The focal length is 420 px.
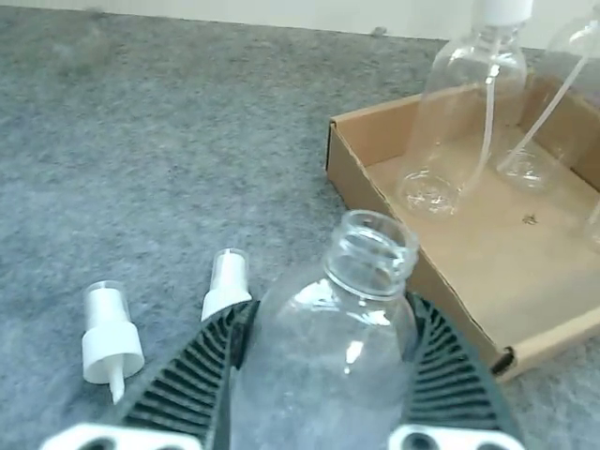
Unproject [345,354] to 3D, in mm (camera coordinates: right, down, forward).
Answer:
(8, 29, 96)

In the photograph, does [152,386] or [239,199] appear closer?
[152,386]

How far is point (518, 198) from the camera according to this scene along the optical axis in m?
0.254

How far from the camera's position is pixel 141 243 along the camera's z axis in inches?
8.94

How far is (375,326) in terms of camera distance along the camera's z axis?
3.86 inches

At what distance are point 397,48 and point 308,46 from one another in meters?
0.077

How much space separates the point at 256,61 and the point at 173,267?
20.8 centimetres

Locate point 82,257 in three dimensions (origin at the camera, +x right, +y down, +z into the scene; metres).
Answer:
(-0.119, 0.017, 0.221)

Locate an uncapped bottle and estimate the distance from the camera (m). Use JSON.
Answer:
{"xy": [361, 282], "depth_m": 0.098}

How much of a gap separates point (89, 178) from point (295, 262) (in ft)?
0.464

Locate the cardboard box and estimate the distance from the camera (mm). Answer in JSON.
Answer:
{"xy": [487, 254], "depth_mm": 226}

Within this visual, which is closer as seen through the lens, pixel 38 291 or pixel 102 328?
pixel 102 328

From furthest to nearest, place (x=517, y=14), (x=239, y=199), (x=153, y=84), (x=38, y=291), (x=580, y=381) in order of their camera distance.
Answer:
(x=153, y=84) → (x=239, y=199) → (x=38, y=291) → (x=580, y=381) → (x=517, y=14)

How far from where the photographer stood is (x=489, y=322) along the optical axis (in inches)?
7.87

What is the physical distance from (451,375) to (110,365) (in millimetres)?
136

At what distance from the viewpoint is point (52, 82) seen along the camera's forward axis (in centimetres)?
32.6

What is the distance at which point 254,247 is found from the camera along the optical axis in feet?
0.743

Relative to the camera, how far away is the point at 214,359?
92mm

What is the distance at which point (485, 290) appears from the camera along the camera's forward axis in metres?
0.212
